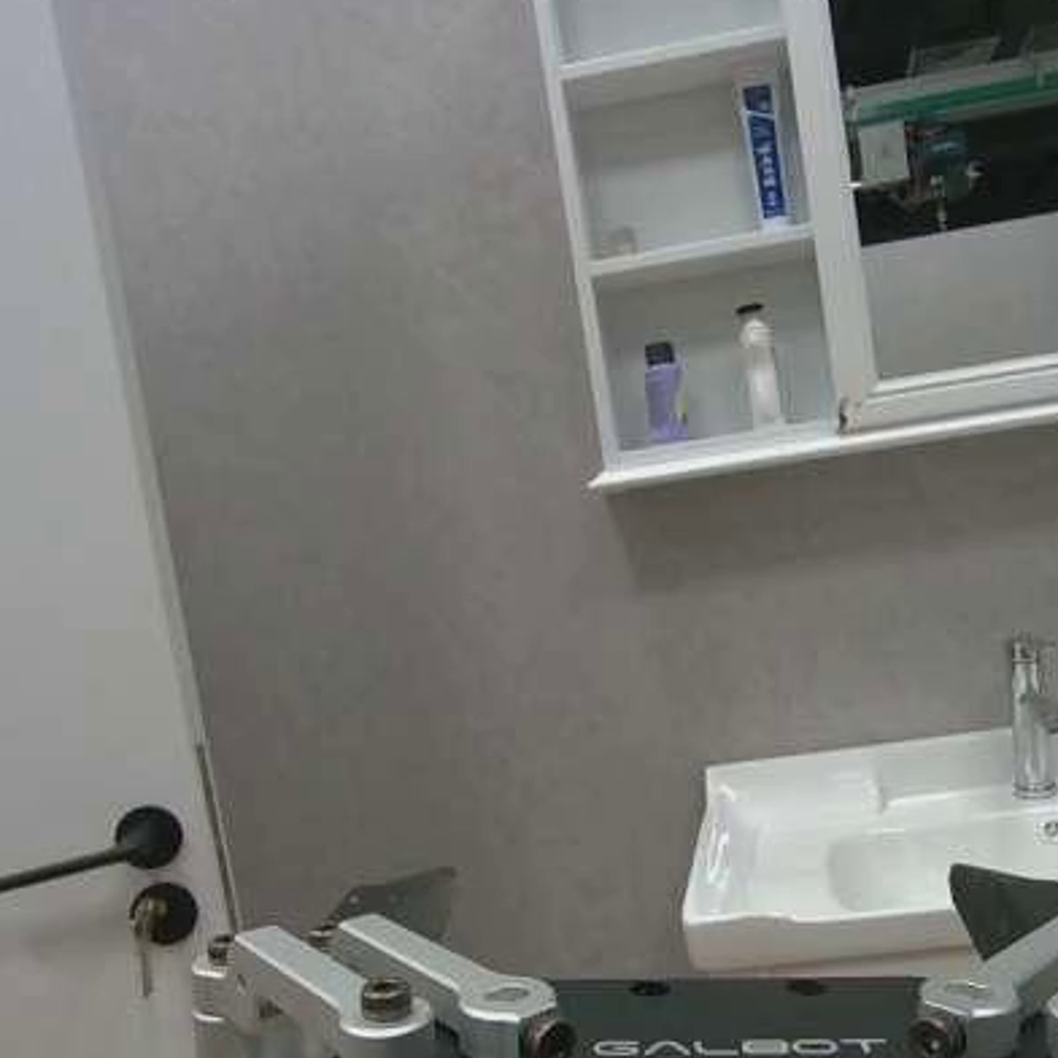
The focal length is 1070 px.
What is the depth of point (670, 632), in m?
1.356
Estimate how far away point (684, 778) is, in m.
1.378
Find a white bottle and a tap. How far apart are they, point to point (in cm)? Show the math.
White bottle: pixel (757, 333), depth ≈ 122.2 cm
Tap: pixel (1037, 721), depth ≈ 123.6 cm
Gap across the image ≈ 55.6 cm
Depth gap = 123.6 - 122.2 = 1.4 cm
Total distance = √(gap across the image² + depth gap²) = √(55.6² + 1.4²) = 55.6 cm
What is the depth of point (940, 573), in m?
1.311
